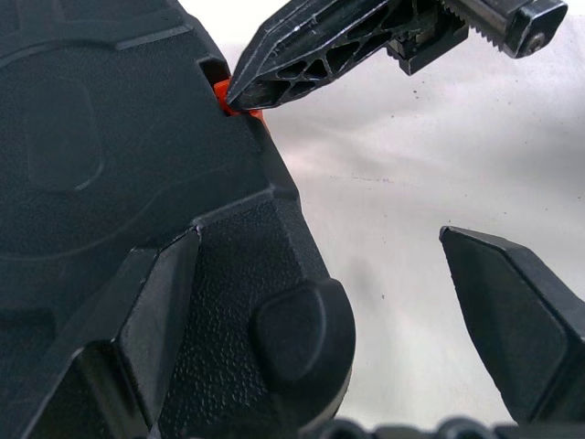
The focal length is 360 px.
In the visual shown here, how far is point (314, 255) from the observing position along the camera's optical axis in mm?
106

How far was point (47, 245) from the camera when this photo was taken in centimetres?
10.2

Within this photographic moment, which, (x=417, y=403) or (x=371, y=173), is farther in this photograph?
(x=371, y=173)

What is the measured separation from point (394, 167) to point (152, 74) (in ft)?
0.413

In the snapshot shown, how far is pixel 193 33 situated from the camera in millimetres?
147

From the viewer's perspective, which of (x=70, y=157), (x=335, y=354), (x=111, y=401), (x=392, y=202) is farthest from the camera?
(x=392, y=202)

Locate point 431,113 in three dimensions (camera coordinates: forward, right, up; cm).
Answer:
(21.4, 8.5, 6.4)

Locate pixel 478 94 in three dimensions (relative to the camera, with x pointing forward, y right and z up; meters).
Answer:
(0.223, 0.118, 0.079)

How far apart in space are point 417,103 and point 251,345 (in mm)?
185

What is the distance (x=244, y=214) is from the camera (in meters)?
0.108

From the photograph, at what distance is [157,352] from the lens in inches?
2.84

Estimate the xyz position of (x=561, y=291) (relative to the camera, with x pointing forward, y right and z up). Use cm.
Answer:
(6.7, 5.1, -1.3)

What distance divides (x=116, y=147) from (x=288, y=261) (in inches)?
2.72

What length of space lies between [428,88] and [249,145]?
157 mm

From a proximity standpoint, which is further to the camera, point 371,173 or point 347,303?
point 371,173

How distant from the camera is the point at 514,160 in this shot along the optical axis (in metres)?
0.196

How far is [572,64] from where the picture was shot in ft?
0.782

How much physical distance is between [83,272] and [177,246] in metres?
0.033

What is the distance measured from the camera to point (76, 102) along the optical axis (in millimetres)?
127

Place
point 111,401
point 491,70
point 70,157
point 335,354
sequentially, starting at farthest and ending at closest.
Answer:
point 491,70 → point 70,157 → point 335,354 → point 111,401

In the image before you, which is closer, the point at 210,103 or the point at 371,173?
the point at 210,103

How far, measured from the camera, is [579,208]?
0.180 meters

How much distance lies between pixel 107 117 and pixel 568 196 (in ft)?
0.712
